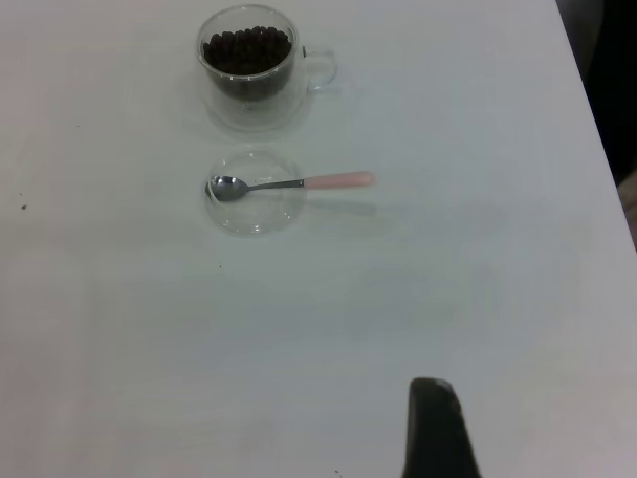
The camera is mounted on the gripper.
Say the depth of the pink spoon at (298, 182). 0.533 meters.
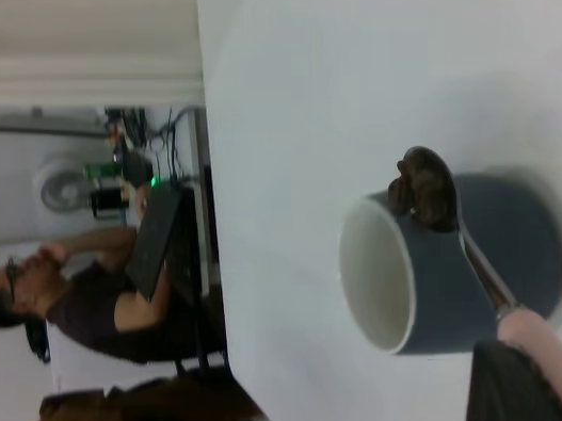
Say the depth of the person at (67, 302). 1.932 meters.
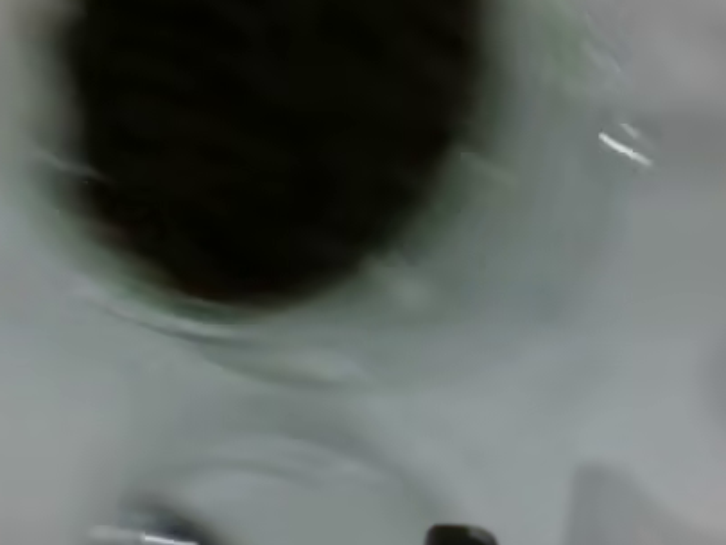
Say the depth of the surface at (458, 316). 0.240 meters.
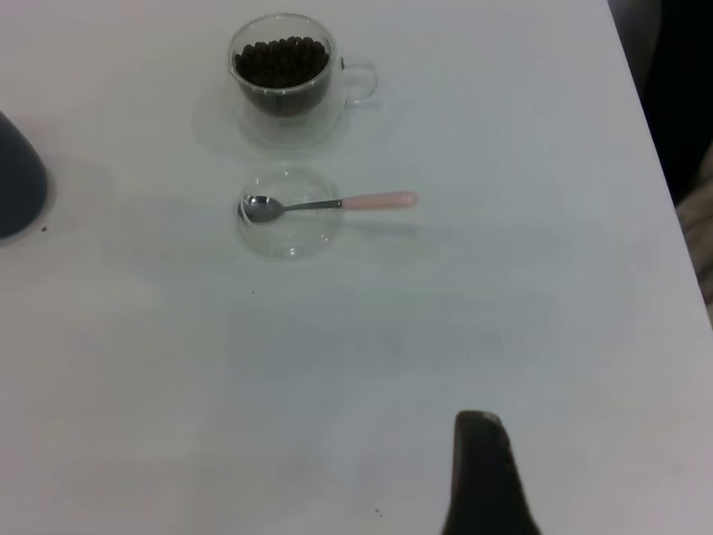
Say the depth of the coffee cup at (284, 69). 0.552 meters.
